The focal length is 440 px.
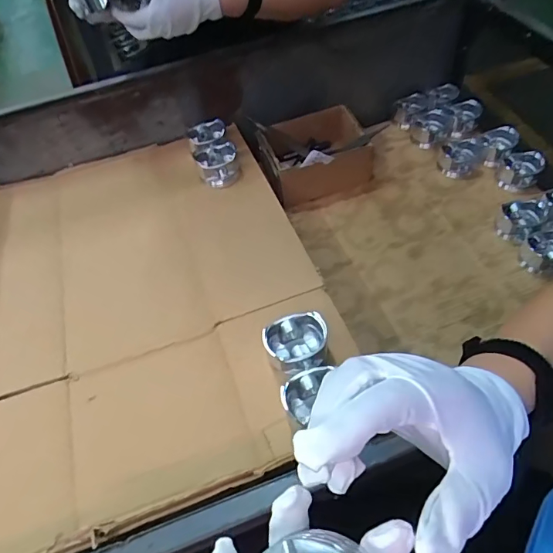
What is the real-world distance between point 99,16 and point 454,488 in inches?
29.89

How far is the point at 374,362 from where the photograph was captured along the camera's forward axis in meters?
0.232

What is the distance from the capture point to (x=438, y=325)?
694 mm

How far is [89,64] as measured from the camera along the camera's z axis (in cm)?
125.6

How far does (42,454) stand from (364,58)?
85.5cm

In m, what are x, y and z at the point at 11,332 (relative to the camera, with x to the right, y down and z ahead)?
(-0.370, 0.078, 0.615)

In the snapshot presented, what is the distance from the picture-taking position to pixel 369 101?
1.022 m

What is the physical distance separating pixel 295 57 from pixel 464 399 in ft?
2.405

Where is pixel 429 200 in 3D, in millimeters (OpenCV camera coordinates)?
(293, -146, 849)

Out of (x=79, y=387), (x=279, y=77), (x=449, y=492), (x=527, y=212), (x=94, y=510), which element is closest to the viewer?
(x=449, y=492)

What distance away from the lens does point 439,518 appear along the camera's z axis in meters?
0.197

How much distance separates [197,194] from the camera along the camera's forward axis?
775 mm

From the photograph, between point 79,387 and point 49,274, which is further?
point 49,274

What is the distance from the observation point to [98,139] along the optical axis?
2.688ft

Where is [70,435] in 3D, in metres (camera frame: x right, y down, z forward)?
(-0.249, 0.192, 0.534)

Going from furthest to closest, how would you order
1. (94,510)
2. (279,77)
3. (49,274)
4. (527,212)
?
(279,77) > (527,212) > (49,274) > (94,510)

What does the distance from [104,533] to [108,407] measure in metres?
0.183

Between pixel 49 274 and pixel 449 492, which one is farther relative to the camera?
pixel 49 274

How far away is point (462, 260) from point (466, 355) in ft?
1.526

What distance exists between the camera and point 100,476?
486mm

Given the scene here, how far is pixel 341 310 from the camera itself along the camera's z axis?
0.732 m

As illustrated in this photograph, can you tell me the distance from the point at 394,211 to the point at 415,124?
0.223 metres

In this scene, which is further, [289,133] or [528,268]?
[289,133]
